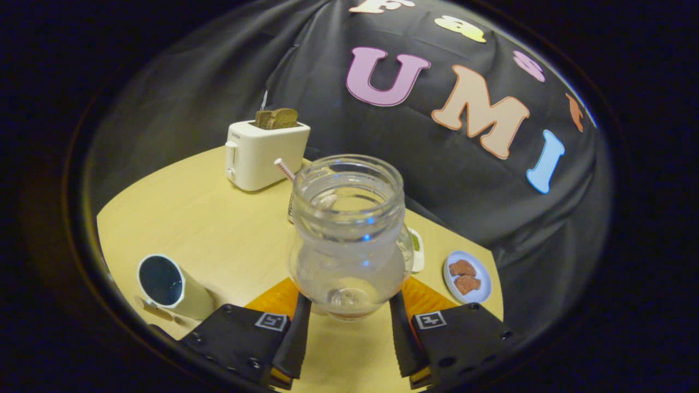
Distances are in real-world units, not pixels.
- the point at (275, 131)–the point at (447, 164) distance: 56.7 cm
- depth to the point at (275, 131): 33.7 cm
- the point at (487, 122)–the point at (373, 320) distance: 70.5 cm
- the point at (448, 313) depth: 6.5 cm
